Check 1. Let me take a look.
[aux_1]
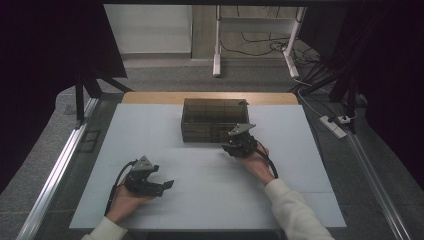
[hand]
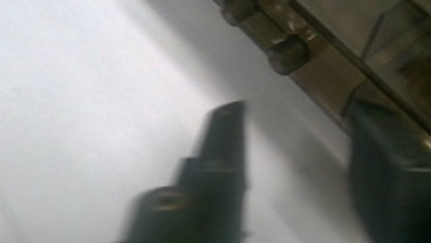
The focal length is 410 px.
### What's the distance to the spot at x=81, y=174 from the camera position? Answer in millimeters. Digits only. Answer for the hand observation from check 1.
134

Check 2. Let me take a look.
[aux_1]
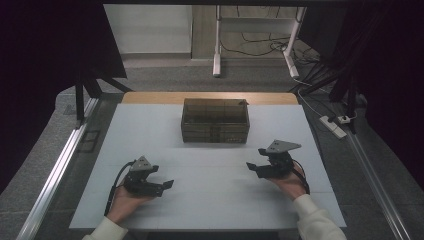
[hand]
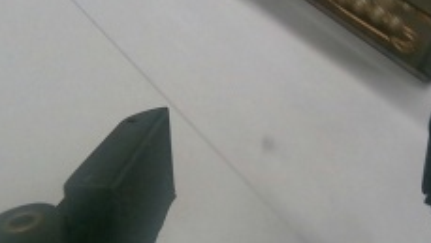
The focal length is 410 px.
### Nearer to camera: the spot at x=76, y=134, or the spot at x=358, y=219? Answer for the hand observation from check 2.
spot at x=358, y=219

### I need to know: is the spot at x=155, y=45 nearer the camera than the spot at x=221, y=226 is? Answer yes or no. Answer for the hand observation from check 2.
No.

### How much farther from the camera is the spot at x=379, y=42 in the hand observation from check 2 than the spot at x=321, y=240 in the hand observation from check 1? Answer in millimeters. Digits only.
77

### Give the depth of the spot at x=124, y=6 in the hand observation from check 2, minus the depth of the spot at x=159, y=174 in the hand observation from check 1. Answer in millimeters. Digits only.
105

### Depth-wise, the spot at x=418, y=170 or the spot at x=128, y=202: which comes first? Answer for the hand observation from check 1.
spot at x=418, y=170

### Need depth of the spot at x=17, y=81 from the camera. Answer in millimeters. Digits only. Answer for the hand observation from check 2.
211

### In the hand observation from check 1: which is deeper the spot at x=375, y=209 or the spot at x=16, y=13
spot at x=16, y=13

